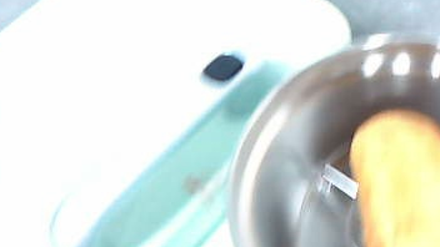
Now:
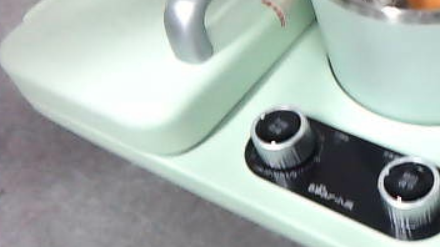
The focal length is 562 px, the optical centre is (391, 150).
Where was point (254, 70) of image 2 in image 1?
out of view
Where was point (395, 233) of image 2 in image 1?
out of view
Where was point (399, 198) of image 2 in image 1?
out of view
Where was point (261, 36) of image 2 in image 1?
[181, 229]
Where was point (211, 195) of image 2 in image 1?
out of view
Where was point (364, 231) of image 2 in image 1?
out of view
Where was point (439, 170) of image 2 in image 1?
out of view
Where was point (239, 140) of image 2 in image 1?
out of view
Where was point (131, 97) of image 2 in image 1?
out of view
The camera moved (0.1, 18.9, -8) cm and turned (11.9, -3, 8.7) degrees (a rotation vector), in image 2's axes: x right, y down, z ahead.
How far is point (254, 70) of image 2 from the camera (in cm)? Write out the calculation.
Same point in image 1: out of view, so can't triangulate
Estimated depth ≈ 36.5 cm
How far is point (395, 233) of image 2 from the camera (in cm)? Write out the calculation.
Same point in image 1: out of view, so can't triangulate
Estimated depth ≈ 29.5 cm
